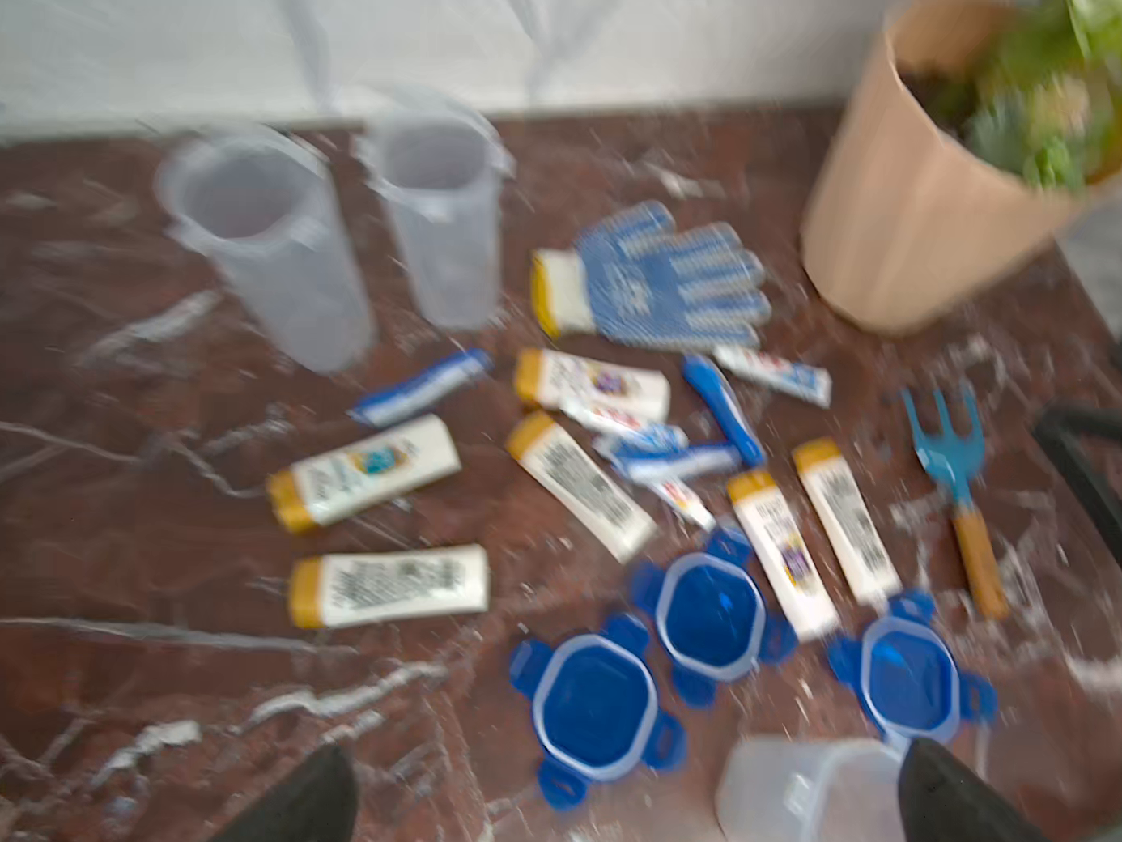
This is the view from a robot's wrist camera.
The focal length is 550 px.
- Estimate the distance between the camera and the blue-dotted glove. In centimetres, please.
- 50.2 centimetres from the camera.
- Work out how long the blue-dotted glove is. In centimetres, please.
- It measures roughly 22.4 centimetres.
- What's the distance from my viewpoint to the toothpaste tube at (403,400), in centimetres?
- Depth: 41.4 centimetres.
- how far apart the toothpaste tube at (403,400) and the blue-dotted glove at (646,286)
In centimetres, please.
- They're about 23.4 centimetres apart.
